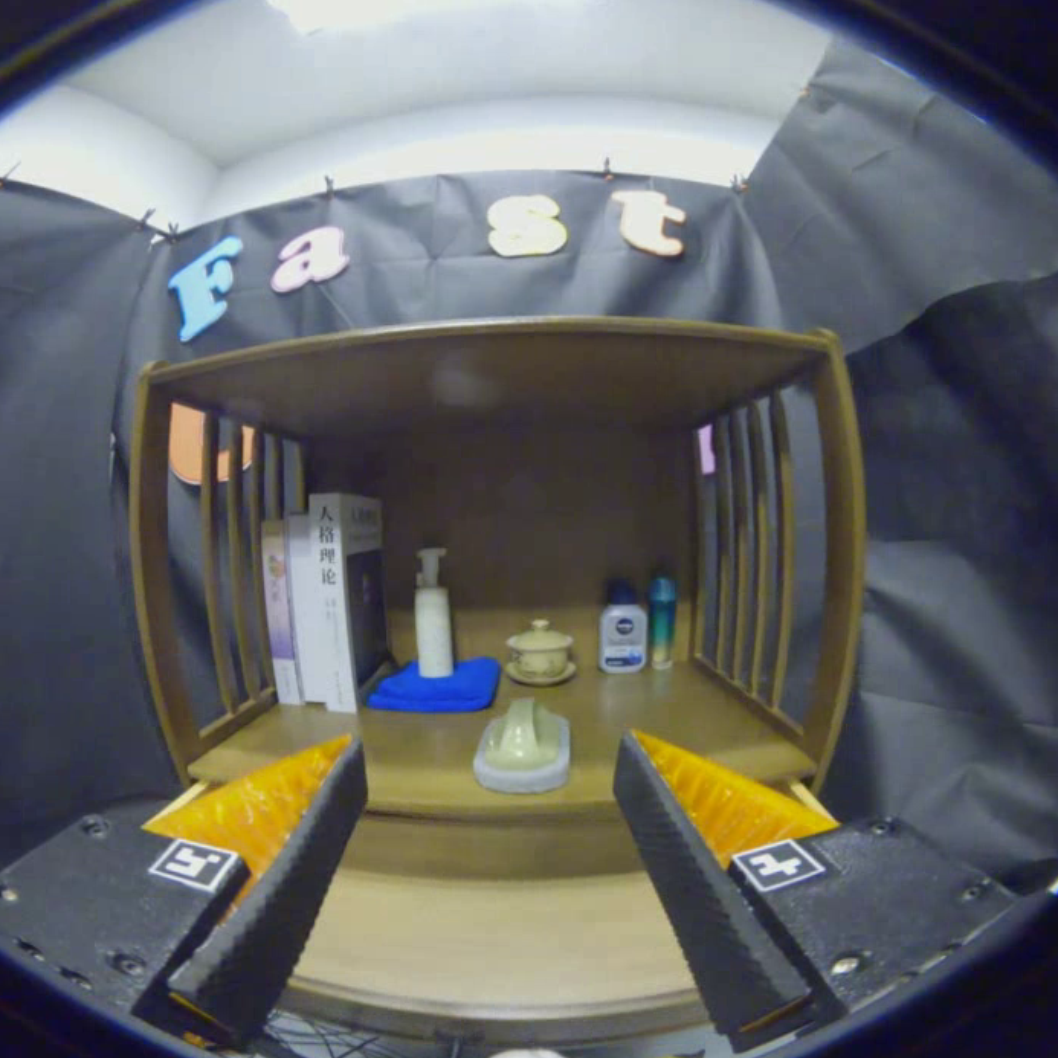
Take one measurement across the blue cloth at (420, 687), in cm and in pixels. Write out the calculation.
Real span ≈ 14.2 cm
Edge pixels: (372, 691), (497, 683)
Apparent span = √((497 - 372)² + (691 - 683)²) = 125 px
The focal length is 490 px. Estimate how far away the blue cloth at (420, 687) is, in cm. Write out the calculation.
Distance = focal length · real span / apparent span = 490 · 14.2 / 125 = 55.7 cm
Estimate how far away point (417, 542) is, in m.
0.661
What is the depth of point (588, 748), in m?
0.400
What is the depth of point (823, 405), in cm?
30.6
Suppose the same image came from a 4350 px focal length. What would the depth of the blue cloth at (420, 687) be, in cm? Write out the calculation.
Distance = focal length · real span / apparent span = 4350 · 14.2 / 125 = 494.2 cm
